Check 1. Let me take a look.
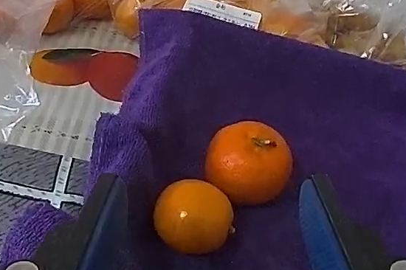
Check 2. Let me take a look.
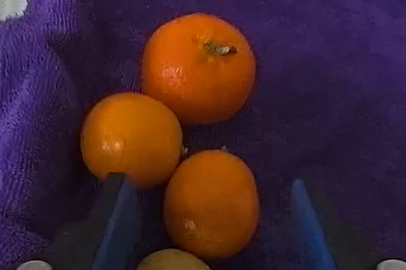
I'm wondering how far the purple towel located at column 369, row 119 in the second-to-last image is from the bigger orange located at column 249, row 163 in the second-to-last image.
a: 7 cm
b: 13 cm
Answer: b
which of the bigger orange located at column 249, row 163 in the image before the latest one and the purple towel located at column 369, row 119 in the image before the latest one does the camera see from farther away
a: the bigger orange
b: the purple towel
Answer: b
